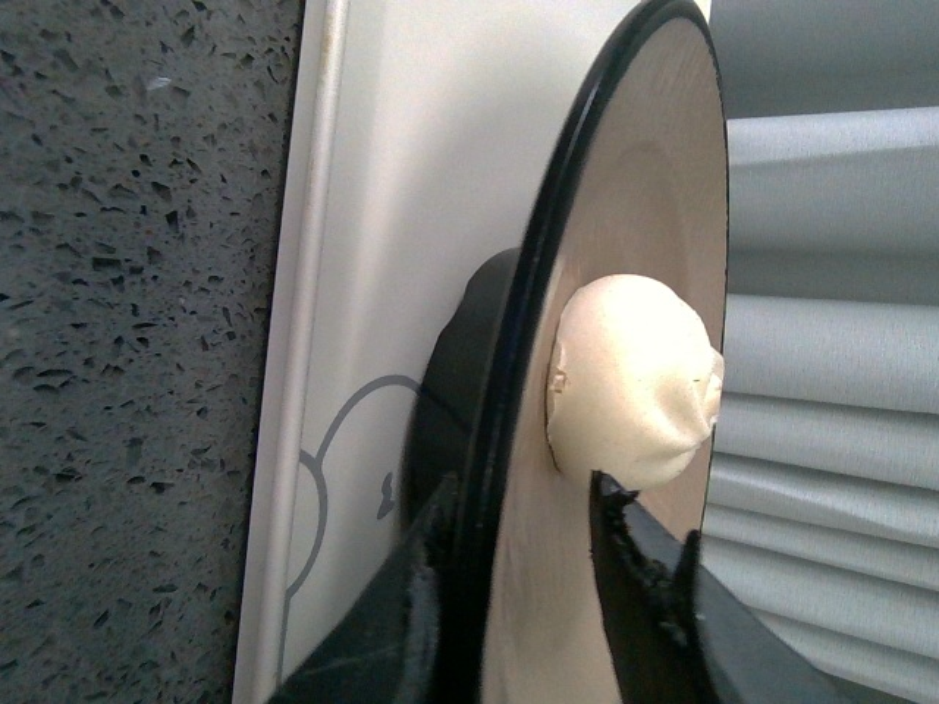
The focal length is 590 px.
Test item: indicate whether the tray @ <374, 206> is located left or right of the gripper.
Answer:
left
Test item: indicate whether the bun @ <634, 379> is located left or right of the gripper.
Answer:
right
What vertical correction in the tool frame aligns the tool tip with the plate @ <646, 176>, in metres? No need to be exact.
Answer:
up 0.03
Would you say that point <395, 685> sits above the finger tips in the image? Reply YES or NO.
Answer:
NO
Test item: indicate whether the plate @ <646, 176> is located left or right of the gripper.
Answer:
right
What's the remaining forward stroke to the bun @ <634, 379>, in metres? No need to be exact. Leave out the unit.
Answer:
0.04
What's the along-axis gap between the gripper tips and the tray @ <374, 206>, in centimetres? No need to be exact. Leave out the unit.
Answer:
5
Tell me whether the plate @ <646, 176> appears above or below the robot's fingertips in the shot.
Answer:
above
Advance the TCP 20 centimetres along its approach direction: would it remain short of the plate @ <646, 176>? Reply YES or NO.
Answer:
NO
